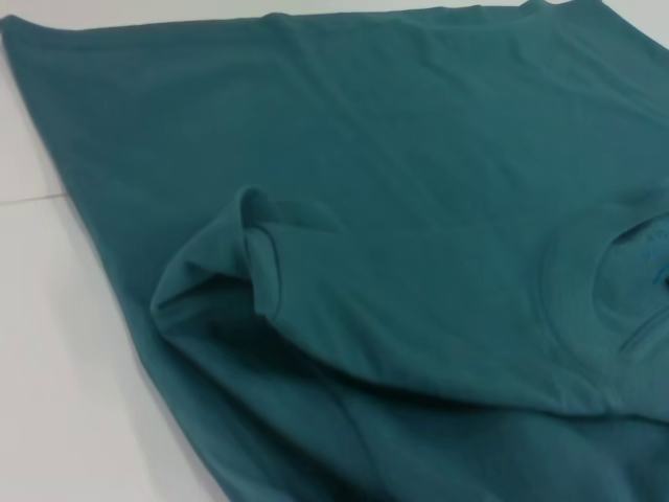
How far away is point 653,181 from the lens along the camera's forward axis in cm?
40.6

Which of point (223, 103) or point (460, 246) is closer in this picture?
point (460, 246)

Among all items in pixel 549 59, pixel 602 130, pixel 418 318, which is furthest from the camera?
pixel 549 59

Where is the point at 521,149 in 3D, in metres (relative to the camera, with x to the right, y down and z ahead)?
(0.123, -0.067, 0.407)

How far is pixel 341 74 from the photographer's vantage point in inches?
17.19

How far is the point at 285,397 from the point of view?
239mm

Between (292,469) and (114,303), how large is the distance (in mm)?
102

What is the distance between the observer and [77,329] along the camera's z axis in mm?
251

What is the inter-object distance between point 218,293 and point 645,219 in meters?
0.26

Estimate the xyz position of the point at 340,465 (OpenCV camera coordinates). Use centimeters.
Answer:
(0.4, 7.4, 22.3)

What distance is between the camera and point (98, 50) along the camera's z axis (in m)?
0.40

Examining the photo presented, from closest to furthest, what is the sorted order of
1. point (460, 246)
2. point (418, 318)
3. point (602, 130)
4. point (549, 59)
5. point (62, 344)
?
point (62, 344) → point (418, 318) → point (460, 246) → point (602, 130) → point (549, 59)

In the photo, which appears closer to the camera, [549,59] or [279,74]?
[279,74]

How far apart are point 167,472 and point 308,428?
0.05 metres

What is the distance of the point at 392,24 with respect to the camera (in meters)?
0.51

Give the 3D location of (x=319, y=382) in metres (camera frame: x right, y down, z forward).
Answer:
(-0.003, 0.050, 0.249)

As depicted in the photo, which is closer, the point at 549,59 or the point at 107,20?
the point at 107,20

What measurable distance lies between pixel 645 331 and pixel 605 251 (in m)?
0.06

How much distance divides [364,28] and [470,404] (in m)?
0.34

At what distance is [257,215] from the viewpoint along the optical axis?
306 mm

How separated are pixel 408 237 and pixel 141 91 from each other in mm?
180

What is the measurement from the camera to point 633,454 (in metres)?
0.25

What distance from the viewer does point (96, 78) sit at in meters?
0.37
